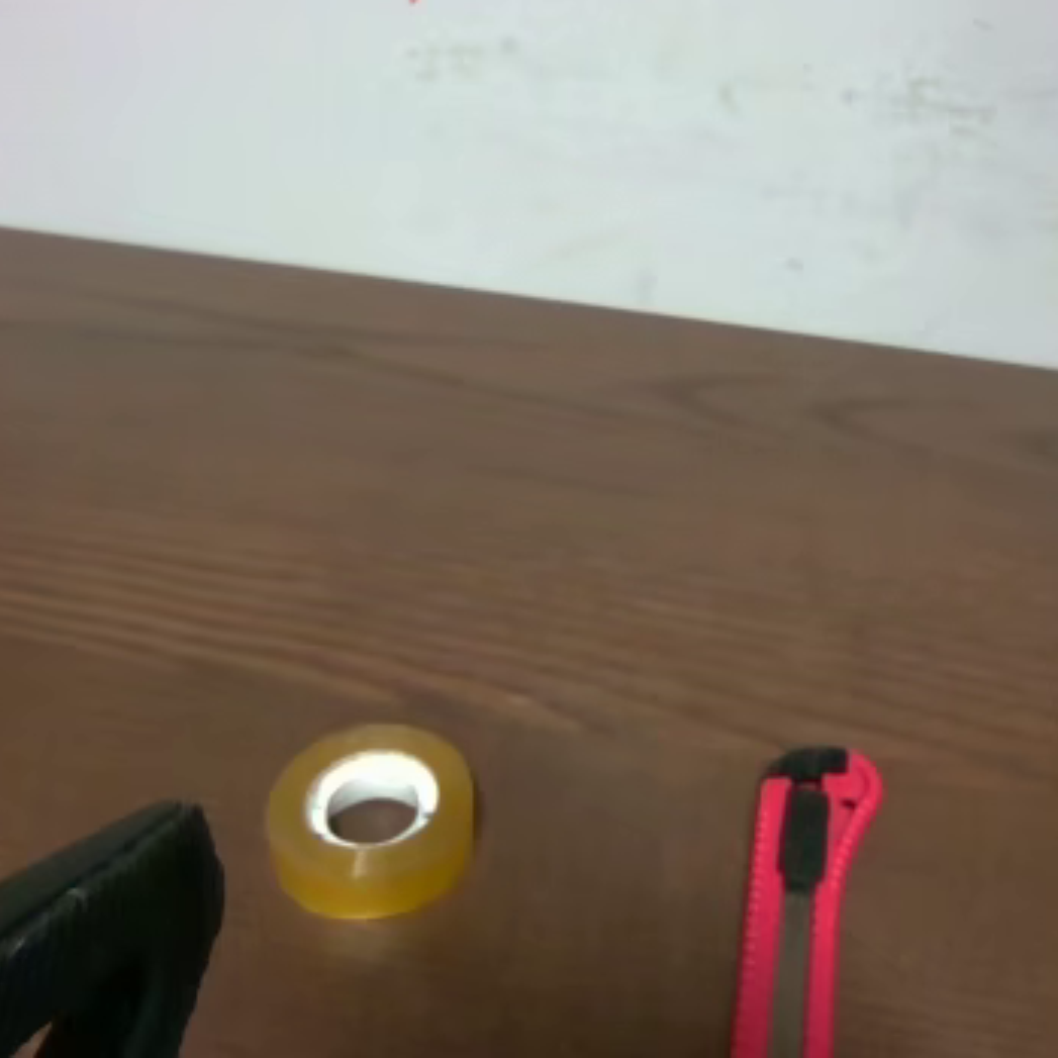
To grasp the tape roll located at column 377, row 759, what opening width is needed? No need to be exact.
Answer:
about 2 in
